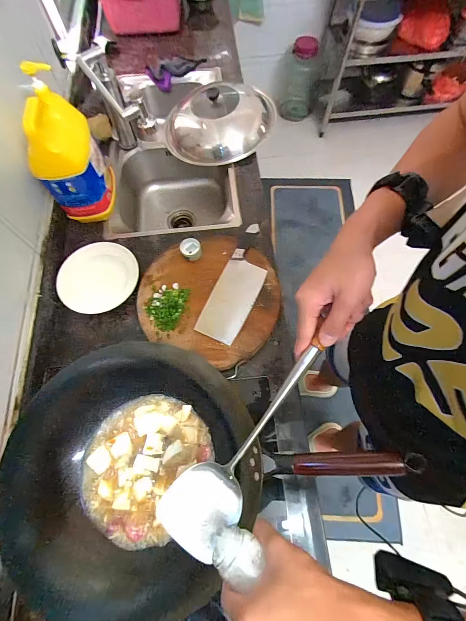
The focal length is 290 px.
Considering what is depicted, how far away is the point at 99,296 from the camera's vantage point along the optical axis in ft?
2.301

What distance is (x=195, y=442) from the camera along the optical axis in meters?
0.531

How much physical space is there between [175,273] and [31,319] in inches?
13.83

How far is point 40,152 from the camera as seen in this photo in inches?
24.51

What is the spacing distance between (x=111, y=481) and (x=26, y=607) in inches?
11.87

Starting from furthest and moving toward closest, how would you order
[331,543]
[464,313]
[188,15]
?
1. [188,15]
2. [331,543]
3. [464,313]

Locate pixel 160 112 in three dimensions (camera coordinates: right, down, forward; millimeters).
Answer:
(-324, -883, 1297)

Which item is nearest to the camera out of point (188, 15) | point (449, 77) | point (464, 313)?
point (464, 313)

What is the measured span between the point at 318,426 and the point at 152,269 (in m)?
1.073

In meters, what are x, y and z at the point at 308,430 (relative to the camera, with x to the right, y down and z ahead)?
(0.348, 0.557, 1.350)

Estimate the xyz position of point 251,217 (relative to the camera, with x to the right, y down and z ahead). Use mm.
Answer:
(53, -265, 831)

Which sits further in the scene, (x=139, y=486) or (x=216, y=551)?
(x=139, y=486)

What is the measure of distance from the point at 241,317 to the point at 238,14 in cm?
230.5

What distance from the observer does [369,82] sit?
1993 millimetres

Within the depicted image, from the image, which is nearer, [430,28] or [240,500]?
[240,500]

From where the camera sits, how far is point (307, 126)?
217.3 cm

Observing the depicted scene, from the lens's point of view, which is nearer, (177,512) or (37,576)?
(177,512)

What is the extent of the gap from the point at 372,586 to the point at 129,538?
1.055m

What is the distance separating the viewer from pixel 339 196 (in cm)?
198.6

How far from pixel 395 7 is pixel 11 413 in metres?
2.618

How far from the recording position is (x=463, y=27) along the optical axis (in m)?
1.776

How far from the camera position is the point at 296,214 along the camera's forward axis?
5.828ft

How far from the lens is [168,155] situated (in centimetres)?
104.0
